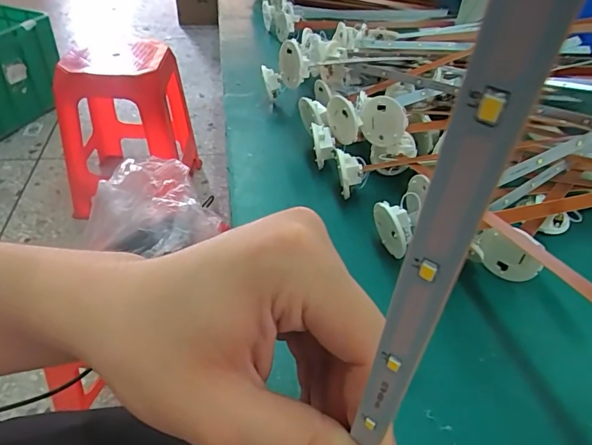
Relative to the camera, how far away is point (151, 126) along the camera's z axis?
4.203 ft

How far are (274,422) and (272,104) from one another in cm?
37.9

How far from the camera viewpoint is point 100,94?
1236 millimetres

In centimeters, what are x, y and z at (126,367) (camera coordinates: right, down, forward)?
(-5.1, 4.4, 13.5)

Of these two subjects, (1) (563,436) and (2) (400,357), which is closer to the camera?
(2) (400,357)

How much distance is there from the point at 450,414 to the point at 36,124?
7.064ft

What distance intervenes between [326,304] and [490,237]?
0.195 m

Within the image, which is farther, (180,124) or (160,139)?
(180,124)

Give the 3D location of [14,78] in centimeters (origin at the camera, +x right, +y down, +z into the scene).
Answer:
(-115.5, -58.8, 181.6)

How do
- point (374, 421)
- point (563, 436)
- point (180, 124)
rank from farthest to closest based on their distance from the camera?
point (180, 124) → point (563, 436) → point (374, 421)

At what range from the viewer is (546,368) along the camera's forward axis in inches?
9.69

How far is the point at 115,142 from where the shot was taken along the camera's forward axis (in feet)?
5.564

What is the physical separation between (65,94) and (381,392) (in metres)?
1.388

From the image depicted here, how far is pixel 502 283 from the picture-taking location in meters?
0.293

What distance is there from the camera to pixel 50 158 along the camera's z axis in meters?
1.774

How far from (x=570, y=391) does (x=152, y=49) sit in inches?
54.41

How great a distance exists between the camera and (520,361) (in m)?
0.248

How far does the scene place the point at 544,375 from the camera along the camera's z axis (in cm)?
24.2

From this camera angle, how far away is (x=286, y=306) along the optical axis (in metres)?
0.128

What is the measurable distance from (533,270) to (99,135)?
172.4 centimetres

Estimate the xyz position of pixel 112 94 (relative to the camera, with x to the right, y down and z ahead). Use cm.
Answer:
(-51.0, -35.5, 122.9)

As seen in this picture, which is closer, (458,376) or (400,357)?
(400,357)

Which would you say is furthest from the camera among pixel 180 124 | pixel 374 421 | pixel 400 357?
pixel 180 124
